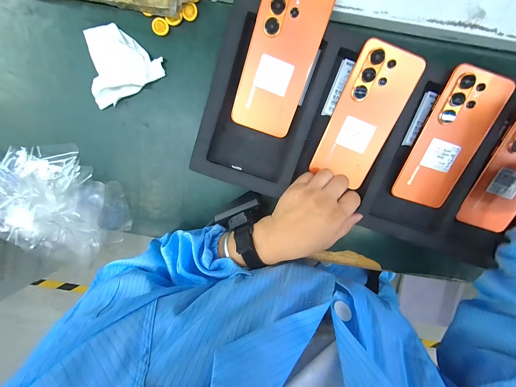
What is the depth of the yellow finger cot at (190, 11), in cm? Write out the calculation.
Edges: (190, 2), (190, 22)
Actual span parallel to the image plane ~ 2.5 cm
Apparent span = 22 - 2 = 20 px
Focal length ~ 220 px
Depth = focal length * actual span / apparent span = 220 * 2.5 / 20 = 27.5 cm
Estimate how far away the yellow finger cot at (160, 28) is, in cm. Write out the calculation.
Edges: (160, 17), (160, 36)
Actual span parallel to the image plane ~ 2.5 cm
Apparent span = 36 - 17 = 19 px
Depth = focal length * actual span / apparent span = 220 * 2.5 / 19 = 28.9 cm
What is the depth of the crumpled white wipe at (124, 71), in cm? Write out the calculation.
Edges: (95, 26), (114, 105)
Actual span parallel to the image plane ~ 10.7 cm
Apparent span = sqrt((114 - 95)**2 + (105 - 26)**2) = 81 px
Depth = focal length * actual span / apparent span = 220 * 10.7 / 81 = 29.1 cm
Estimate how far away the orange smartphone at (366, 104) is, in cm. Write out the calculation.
Edges: (411, 53), (348, 187)
Actual span parallel to the image plane ~ 18.8 cm
Apparent span = sqrt((411 - 348)**2 + (187 - 53)**2) = 148 px
Depth = focal length * actual span / apparent span = 220 * 18.8 / 148 = 27.9 cm
